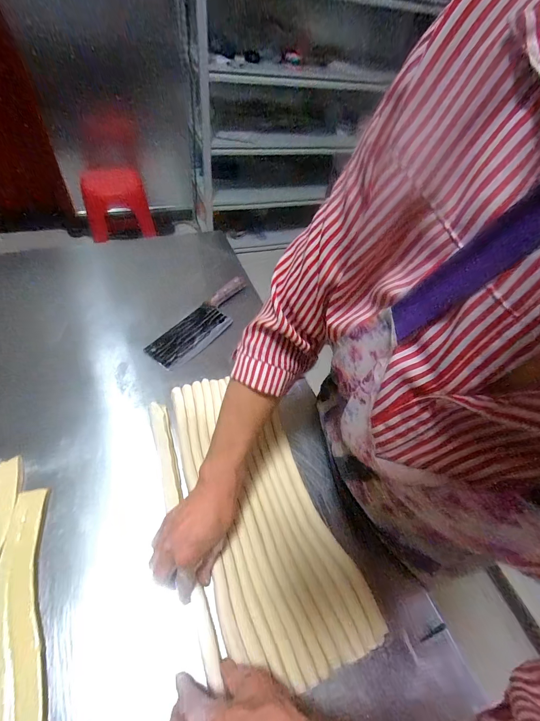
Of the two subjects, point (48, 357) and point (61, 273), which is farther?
point (61, 273)

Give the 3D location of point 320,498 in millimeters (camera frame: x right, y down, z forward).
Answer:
(76, 208, 476)

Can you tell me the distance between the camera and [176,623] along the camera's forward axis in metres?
0.378

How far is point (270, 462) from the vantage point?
0.475 meters

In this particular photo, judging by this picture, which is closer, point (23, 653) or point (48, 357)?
point (23, 653)

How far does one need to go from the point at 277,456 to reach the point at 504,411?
347mm

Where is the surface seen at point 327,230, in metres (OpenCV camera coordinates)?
(0.049, -0.110, 0.268)

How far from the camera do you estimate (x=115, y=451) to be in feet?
1.637

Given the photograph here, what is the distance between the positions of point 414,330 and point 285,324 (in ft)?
0.452

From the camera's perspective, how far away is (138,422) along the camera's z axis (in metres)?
0.531

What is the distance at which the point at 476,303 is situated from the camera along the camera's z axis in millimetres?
186

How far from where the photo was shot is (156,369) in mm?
591

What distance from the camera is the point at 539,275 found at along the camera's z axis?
0.162 meters

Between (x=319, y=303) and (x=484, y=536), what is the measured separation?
0.218 meters

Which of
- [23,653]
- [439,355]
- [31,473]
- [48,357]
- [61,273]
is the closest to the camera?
[439,355]

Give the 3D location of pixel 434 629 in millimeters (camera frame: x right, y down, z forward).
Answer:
(203, 332, 389)

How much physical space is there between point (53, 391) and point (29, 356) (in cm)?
11.4

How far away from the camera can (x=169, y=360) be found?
1.979 feet

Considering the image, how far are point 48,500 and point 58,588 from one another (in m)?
0.111

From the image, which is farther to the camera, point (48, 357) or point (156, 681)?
point (48, 357)

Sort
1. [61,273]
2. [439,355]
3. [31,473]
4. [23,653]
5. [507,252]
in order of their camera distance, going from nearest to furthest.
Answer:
[507,252], [439,355], [23,653], [31,473], [61,273]

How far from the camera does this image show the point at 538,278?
162 mm

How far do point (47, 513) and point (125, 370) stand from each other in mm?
249
